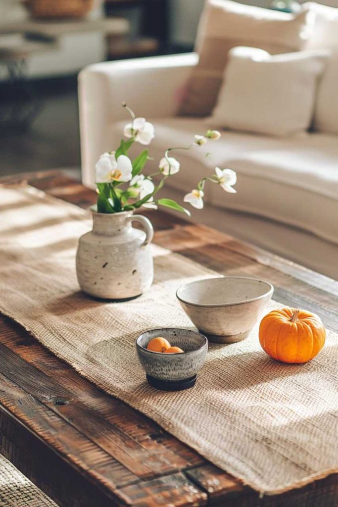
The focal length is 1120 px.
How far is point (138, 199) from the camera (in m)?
2.179
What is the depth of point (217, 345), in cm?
197.3
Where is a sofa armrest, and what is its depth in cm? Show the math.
Position in the image: (130, 89)
Endpoints: (80, 136), (194, 53)
Apparent span = √((194 - 80)² + (136 - 53)²) = 141 px
Real span ≈ 47.4 cm
Distance from the camera = focal length × real span / apparent span = 1120 × 47.4 / 141 = 376.5 cm
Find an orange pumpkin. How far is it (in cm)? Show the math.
Position in the image: (292, 335)
Endpoints: (259, 332), (324, 338)
Apparent span = √((324 - 259)² + (338 - 332)²) = 65 px
Real span ≈ 11.1 cm
Distance from the camera = focal length × real span / apparent span = 1120 × 11.1 / 65 = 191.3 cm
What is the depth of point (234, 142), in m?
3.411
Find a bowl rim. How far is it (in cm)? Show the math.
Position in the image: (225, 303)
Endpoints: (175, 295), (273, 288)
Apparent span = √((273 - 175)² + (295 - 288)²) = 98 px
Real span ≈ 17.0 cm
Distance from the camera = focal length × real span / apparent span = 1120 × 17.0 / 98 = 194.3 cm
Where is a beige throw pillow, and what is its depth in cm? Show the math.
Position in the image: (269, 91)
Endpoints: (208, 120), (323, 68)
Apparent span = √((323 - 208)² + (120 - 68)²) = 126 px
Real span ≈ 39.4 cm
Distance from the camera = focal length × real span / apparent span = 1120 × 39.4 / 126 = 350.2 cm
